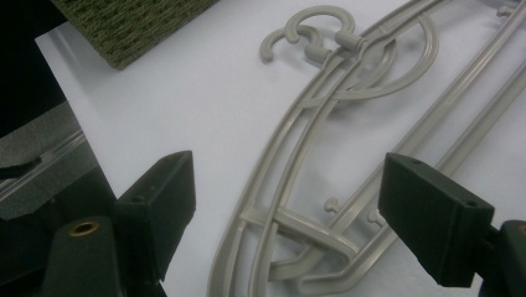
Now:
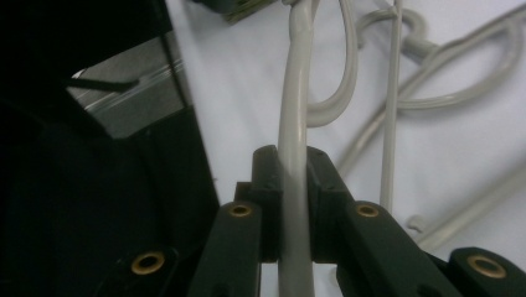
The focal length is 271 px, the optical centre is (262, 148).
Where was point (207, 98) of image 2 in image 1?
[108, 142]
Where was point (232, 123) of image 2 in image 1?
[138, 158]
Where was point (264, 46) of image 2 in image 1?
[158, 81]
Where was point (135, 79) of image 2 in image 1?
[36, 158]
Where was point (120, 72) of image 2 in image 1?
[14, 154]
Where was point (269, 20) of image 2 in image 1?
[158, 58]
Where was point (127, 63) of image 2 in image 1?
[21, 143]
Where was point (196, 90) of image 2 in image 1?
[94, 138]
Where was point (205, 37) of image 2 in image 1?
[96, 86]
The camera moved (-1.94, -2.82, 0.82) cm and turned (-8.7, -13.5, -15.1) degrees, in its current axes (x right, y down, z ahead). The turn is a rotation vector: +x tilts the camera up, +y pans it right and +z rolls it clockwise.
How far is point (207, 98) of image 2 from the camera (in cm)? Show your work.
Match in image 1: (108, 142)
Lens distortion: small
With the camera's turn undone = (108, 142) rotated by (8.7, 13.5, 15.1) degrees = (192, 74)
Shift in y = 74 - 98 = -24 px
Pixels from centre = 74 - 148 = -74 px
Depth = (focal length * move down - pixels from centre * move ahead) / shift = (271 * (-2.82) - (-74) * 0.82) / (-24) = (-764.22 - (-60.68)) / (-24) = -703.54 / (-24) = 29.3 cm
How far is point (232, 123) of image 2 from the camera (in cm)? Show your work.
Match in image 1: (138, 158)
Lens distortion: small
With the camera's turn undone = (138, 158) rotated by (8.7, 13.5, 15.1) degrees = (214, 95)
Shift in y = 95 - 123 = -28 px
Pixels from centre = 95 - 148 = -53 px
Depth = (focal length * move down - pixels from centre * move ahead) / shift = (271 * (-2.82) - (-53) * 0.82) / (-28) = (-764.22 - (-43.46)) / (-28) = -720.76 / (-28) = 25.7 cm
